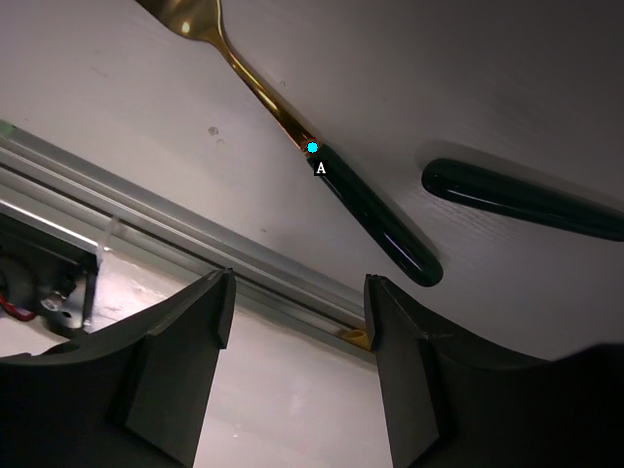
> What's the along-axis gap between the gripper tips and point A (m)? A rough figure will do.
0.04m
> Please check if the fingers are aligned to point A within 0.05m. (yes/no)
Yes
